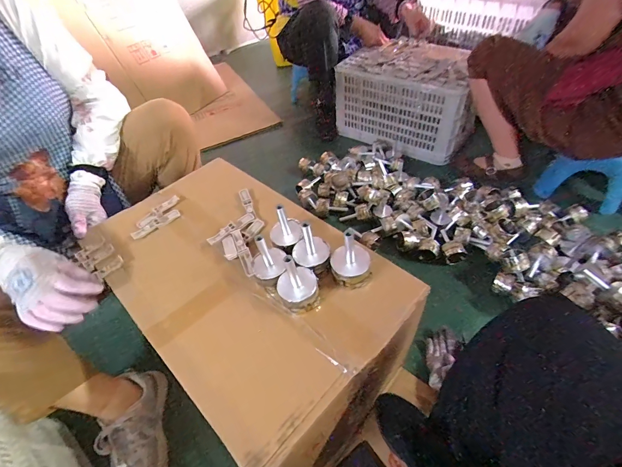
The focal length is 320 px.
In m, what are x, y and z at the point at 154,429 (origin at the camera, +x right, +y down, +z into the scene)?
(-0.332, 0.415, 0.677)

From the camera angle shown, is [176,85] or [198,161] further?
[176,85]

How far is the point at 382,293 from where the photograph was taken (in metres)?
0.51

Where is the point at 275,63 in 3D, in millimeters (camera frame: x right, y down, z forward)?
(-237, -1147, 2154)

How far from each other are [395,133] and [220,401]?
1242 millimetres

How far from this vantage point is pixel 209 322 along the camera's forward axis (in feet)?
1.71

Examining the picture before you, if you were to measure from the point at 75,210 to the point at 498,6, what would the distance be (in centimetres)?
189.3

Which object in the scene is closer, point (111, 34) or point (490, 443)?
point (490, 443)

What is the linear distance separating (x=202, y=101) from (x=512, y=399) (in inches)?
78.15

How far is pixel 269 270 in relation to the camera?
0.53 meters

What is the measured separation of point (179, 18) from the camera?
175.8cm

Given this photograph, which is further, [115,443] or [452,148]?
[452,148]

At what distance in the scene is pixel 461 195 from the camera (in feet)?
3.49

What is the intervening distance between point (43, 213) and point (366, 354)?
0.75m

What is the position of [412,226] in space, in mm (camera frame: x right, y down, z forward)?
(319, -23, 1003)

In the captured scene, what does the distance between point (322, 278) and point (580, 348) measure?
0.57m

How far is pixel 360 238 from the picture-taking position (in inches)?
39.71

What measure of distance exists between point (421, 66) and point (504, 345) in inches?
41.16

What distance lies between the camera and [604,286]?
0.72 meters

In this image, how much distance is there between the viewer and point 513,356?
70.6 centimetres

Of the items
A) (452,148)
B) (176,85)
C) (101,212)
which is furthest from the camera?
(176,85)

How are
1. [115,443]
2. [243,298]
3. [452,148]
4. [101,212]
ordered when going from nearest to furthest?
[243,298]
[115,443]
[101,212]
[452,148]

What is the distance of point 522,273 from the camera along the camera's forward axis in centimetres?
82.4
